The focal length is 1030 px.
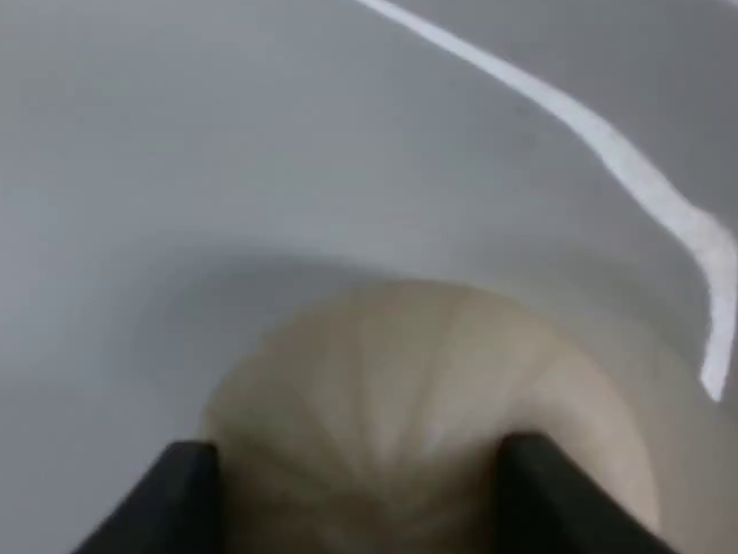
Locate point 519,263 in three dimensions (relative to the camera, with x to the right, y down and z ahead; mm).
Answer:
(21, -2, 142)

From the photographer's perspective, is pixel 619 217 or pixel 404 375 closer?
pixel 404 375

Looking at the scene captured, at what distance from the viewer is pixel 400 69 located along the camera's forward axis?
14.6 cm

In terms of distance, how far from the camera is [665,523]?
139 millimetres

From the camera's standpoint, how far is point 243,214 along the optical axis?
0.15 meters

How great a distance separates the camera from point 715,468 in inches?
5.35

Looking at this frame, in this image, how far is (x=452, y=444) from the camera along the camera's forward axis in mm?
112

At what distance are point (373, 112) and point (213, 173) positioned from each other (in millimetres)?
25

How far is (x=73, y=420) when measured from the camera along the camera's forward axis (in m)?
0.15

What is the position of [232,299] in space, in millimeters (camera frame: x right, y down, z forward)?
(-20, 3, 149)

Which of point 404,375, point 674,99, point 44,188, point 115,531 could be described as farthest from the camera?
point 44,188

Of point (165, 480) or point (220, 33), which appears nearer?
point (165, 480)

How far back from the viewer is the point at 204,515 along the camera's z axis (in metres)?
0.10

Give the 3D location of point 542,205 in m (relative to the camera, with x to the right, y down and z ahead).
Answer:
(0.024, -0.010, 0.143)

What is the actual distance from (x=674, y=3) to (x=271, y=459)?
0.248 ft

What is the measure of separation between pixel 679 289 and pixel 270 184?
0.06 metres

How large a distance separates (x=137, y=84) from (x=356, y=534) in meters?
0.08

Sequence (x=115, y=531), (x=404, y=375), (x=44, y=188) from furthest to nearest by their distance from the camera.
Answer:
1. (x=44, y=188)
2. (x=404, y=375)
3. (x=115, y=531)

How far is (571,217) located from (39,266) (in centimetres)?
8.0

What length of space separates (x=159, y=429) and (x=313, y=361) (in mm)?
41

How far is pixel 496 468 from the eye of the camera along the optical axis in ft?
0.37

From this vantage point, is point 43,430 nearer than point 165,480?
No

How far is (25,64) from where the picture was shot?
6.24 inches
